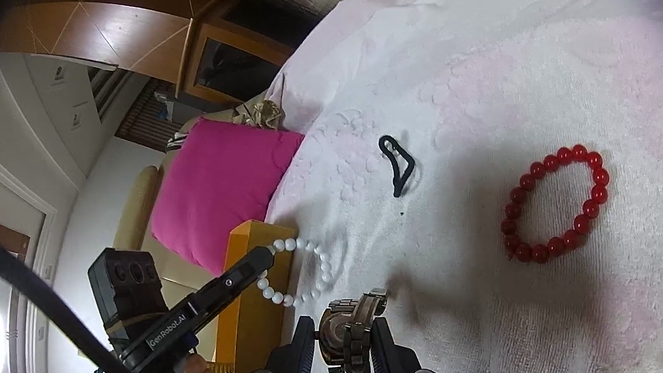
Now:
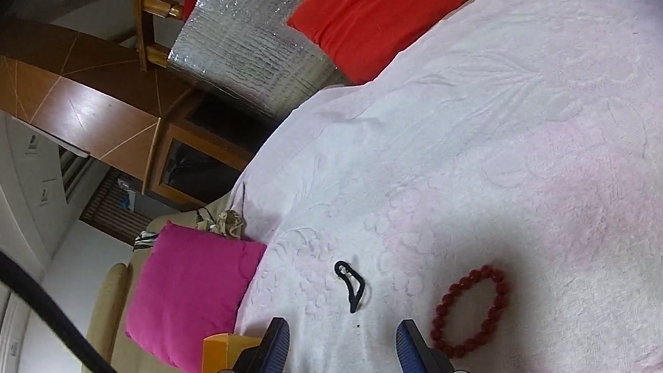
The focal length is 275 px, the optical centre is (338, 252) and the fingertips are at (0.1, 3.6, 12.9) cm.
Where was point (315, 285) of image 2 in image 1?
[354, 167]
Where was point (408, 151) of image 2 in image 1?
[473, 26]
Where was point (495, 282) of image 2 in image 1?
[590, 168]
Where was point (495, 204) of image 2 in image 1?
[585, 80]
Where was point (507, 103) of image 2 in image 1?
out of view
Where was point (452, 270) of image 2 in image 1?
[531, 148]
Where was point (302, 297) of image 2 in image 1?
[338, 180]
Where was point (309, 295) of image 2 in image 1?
[346, 178]
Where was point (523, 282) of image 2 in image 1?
[626, 176]
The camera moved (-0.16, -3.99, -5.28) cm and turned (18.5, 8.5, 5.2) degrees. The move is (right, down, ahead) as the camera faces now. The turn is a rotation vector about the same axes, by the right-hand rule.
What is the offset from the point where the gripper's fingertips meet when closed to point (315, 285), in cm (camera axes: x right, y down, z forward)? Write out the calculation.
Same point in image 1: (354, 167)
Lens distortion: too large to triangulate
Depth by eye ≈ 36.3 cm
Right of the camera ≈ -3.1 cm
Down from the camera ≈ 4.5 cm
From the fingertips = (right, down, depth) - fingertips = (-3.1, 4.5, 36.3) - (0.1, 3.6, 12.9) = (-3.2, 0.9, 23.4) cm
Would closing now pinch that exact spot? no
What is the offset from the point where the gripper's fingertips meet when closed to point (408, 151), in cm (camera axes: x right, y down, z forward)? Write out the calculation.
Same point in image 1: (473, 26)
Lens distortion: too large to triangulate
Depth by eye ≈ 29.9 cm
Right of the camera ≈ 8.2 cm
Down from the camera ≈ -11.8 cm
From the fingertips = (right, down, depth) - fingertips = (8.2, -11.8, 29.9) - (0.1, 3.6, 12.9) = (8.1, -15.4, 17.0) cm
Would closing now pinch that exact spot? no
